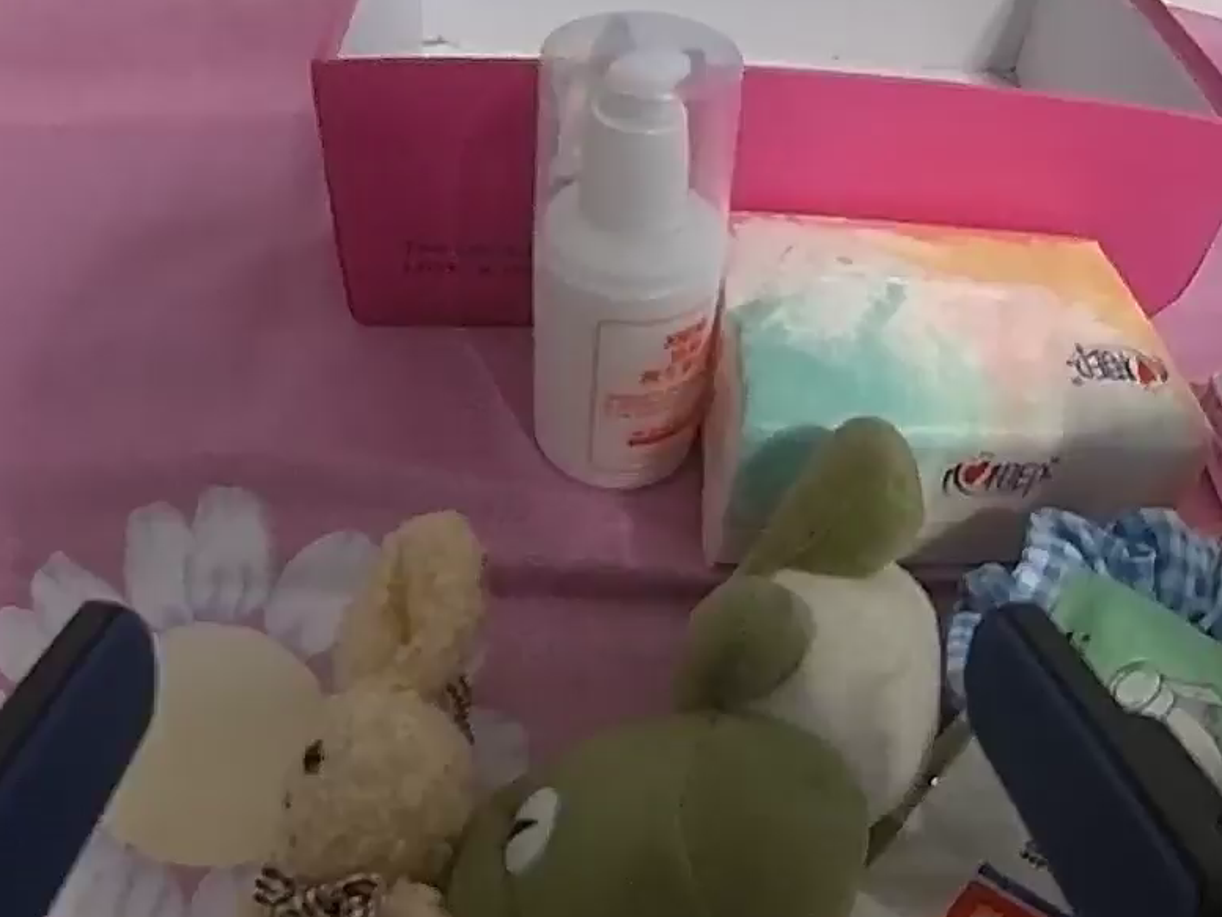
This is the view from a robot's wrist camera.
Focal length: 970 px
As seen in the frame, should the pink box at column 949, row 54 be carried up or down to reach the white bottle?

down

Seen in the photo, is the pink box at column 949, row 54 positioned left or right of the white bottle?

right

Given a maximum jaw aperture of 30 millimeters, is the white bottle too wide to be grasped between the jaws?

yes

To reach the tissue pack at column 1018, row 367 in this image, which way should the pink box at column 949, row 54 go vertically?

down

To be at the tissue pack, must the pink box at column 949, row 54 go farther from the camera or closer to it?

closer

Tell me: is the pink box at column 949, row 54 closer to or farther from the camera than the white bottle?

farther

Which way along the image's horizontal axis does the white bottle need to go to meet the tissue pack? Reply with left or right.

right

